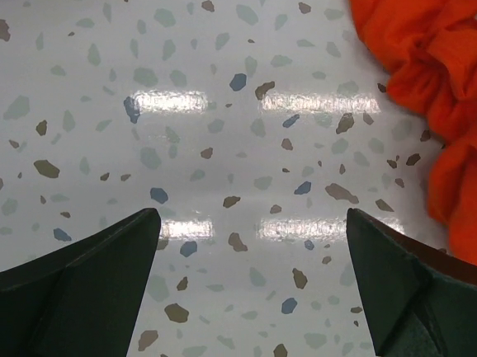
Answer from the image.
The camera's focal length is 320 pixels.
**Should you shift left or right to be lined up with the cloth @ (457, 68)? Use a full sentence.**
Relative to my fingers, the cloth is on my right.

**How far in front of the end effector tip, along its axis, is the cloth? Use a full sentence.**
To be level with the cloth, the gripper must still advance 11.0 cm.

